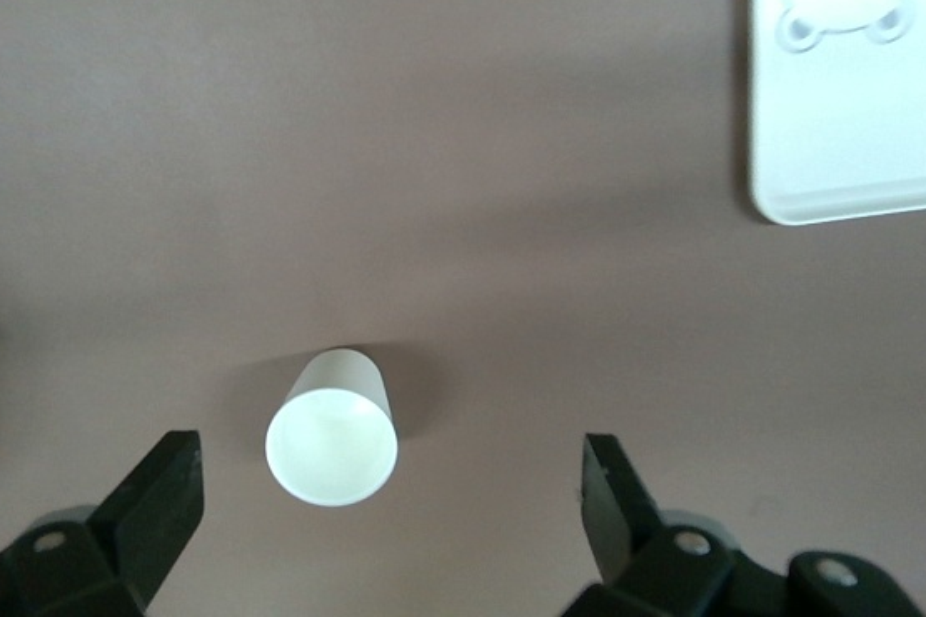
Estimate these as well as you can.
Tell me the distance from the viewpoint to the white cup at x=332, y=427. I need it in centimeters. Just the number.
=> 38.7
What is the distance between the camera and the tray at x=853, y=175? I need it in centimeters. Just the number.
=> 44.9
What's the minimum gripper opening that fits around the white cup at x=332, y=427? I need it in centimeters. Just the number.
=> 7.6
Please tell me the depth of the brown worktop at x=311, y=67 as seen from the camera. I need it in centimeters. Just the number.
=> 41.1
